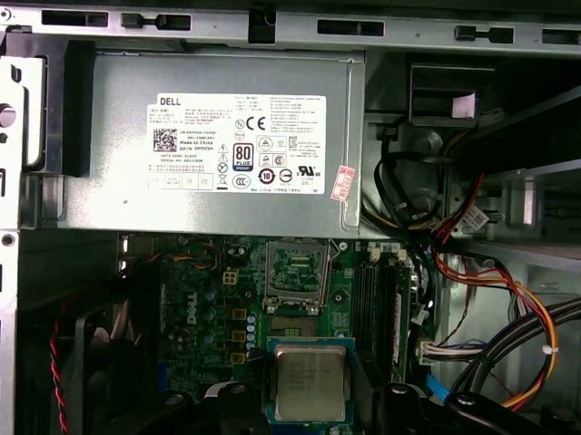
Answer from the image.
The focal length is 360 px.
width across the white label at pixel x=213, y=137: 0.042 m.
the white label at pixel x=213, y=137 overall length: 0.076 m.
lens-to-cpu at pixel x=311, y=380 distance: 0.150 m.
lens-to-socket at pixel x=294, y=271 distance: 0.299 m.
the white label at pixel x=213, y=137 camera range: 0.155 m.
true distance the socket at pixel x=294, y=271 to the cpu at pixel x=311, y=380: 0.152 m.
